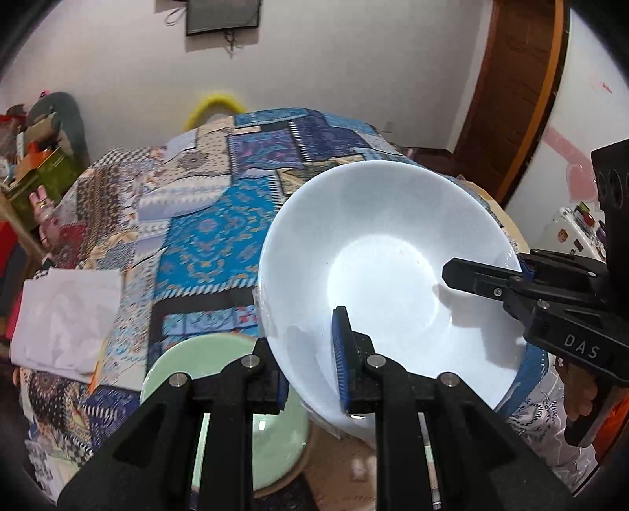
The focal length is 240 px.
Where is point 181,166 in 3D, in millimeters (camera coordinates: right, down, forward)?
(-380, -251, 580)

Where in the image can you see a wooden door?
(511, 87)

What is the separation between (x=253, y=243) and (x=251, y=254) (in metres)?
0.02

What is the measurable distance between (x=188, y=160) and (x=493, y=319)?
2.462 ft

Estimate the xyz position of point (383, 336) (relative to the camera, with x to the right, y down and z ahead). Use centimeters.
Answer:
(3.9, 4.7, 12.8)

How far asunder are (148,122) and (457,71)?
2.40 m

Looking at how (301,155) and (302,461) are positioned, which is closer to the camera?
(302,461)

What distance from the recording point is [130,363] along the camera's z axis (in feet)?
0.71

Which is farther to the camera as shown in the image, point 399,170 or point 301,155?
point 301,155

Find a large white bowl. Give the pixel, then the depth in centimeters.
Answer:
[385, 275], 14.4 centimeters

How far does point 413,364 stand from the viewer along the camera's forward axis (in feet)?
0.40

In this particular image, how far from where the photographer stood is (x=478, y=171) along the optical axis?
1.74 metres

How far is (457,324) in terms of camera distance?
131 mm

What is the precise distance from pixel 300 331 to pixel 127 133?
1637 millimetres

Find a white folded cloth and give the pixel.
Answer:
[63, 315]

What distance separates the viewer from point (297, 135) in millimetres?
668

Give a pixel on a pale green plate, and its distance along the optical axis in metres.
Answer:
(189,366), 0.181 metres

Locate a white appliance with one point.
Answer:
(570, 232)

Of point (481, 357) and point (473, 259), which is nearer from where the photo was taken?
point (481, 357)

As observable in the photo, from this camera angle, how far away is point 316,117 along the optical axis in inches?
28.20

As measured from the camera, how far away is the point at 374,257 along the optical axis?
0.484 ft

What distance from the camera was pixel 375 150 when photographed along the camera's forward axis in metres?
0.63
